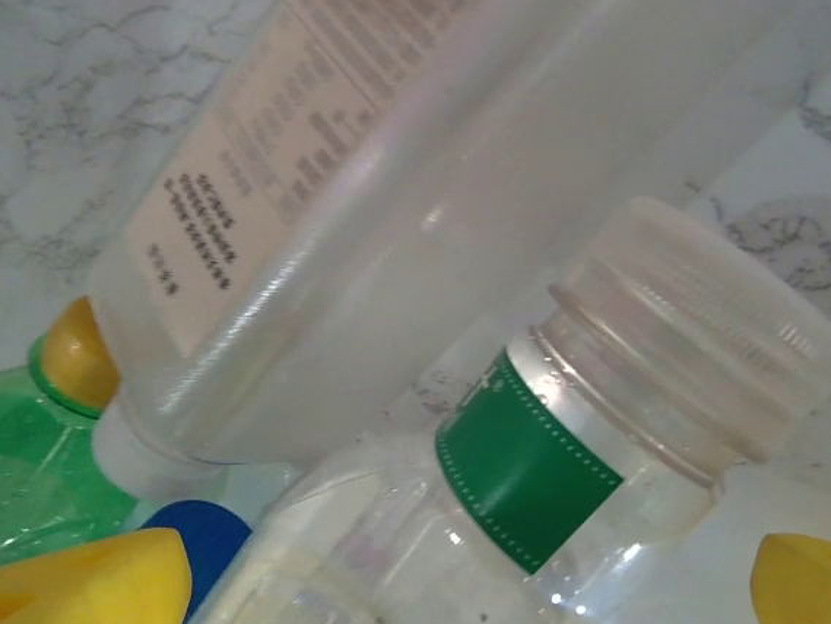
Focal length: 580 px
Q: If this photo were turned upside down, would the glossy green bottle at <60, 504> show up to the right or left of the blue cap at <212, 532>?
A: right
Q: Suppose this picture is shown in an ordinary, unmirrored preview. Does the glossy green bottle at <60, 504> appear on the left or right side of the white-capped bottle at <456, 556>?
A: left
Q: Picture this frame reflected across its vertical center line. On which side of the white-capped bottle at <456, 556>, right or left, does the blue cap at <212, 532> land?
A: right
Q: Using a depth slice that isolates whichever of the white-capped bottle at <456, 556> and the glossy green bottle at <60, 504> is nearer, would the slice exclude the glossy green bottle at <60, 504>?
A: yes
Q: Pulled directly away from the camera, would the blue cap at <212, 532> lead the way ahead of the white-capped bottle at <456, 556>?
A: yes
